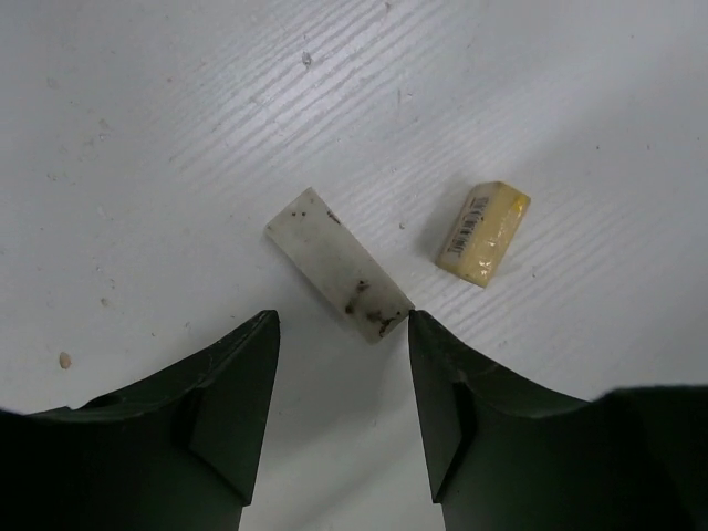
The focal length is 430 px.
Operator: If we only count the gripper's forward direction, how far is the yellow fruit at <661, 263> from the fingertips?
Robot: No yellow fruit visible
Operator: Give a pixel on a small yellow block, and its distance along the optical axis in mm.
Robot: <483, 231>, 135 millimeters
